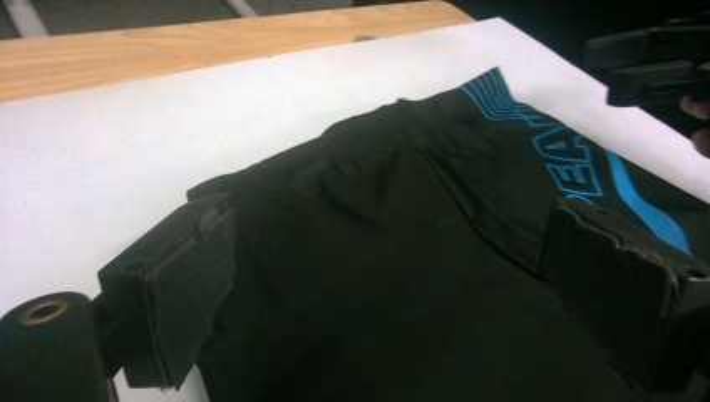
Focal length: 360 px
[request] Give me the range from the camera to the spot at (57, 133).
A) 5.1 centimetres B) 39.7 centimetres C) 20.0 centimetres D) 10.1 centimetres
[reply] C)
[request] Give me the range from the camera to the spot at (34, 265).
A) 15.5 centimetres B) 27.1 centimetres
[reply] A)
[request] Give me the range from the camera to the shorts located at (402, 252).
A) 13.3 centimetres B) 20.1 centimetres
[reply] B)
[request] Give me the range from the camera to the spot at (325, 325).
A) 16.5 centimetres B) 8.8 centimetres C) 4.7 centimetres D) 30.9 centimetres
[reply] A)
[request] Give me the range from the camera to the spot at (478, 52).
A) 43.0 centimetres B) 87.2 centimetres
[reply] A)
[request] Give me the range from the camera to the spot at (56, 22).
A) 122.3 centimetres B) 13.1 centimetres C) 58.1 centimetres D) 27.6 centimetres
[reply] A)
